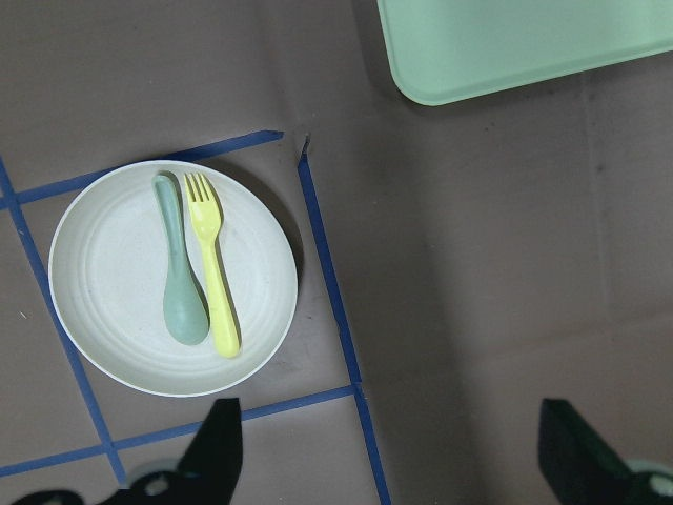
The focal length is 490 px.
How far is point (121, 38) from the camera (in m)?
0.379
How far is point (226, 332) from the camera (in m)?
0.426
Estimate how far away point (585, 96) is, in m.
0.404
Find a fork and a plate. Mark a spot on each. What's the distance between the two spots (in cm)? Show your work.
Fork: at (204, 210), depth ≈ 40.4 cm
Plate: at (108, 255), depth ≈ 41.9 cm
Difference across the image ≈ 9.4 cm
Depth difference = 41.9 − 40.4 = 1.5 cm
Straight-line distance = √(difference across the image² + depth difference²) = √(9.4² + 1.5²) = 9.5 cm
